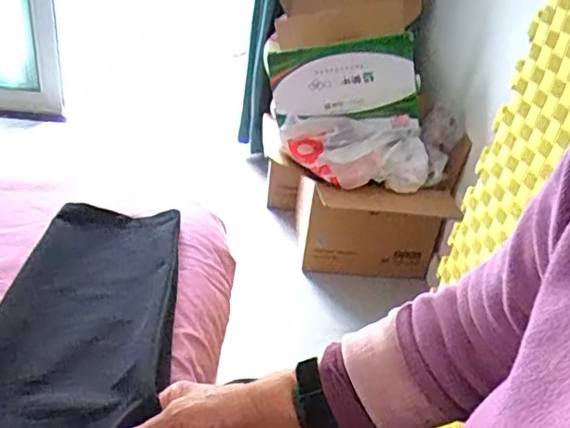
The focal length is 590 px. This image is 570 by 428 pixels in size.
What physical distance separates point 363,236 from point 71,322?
1.03 m

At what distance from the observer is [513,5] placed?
150.7 centimetres

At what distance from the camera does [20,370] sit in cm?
60.3

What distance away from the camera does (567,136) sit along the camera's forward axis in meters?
0.83

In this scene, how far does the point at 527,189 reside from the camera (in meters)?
0.92

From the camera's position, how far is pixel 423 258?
5.414 ft

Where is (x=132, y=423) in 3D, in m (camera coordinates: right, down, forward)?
(-0.132, 0.182, 0.511)

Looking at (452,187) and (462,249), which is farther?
(452,187)

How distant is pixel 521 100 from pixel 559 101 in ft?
0.26

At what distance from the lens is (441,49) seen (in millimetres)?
1613

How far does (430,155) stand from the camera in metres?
1.52

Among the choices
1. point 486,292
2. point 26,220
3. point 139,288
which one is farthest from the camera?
point 26,220

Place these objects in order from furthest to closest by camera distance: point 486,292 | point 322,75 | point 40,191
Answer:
point 322,75, point 40,191, point 486,292

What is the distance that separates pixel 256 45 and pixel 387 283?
100.0cm

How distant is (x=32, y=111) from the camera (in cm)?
224.1

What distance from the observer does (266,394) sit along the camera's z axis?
1.586ft

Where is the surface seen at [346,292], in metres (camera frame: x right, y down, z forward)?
(0.178, 0.226, 1.692)

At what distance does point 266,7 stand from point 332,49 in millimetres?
780

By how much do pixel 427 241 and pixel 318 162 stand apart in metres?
0.41

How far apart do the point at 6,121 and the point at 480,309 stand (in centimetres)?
199.8

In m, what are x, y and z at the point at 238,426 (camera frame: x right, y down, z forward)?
(-0.038, 0.175, 0.484)

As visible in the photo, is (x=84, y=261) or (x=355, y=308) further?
(x=355, y=308)
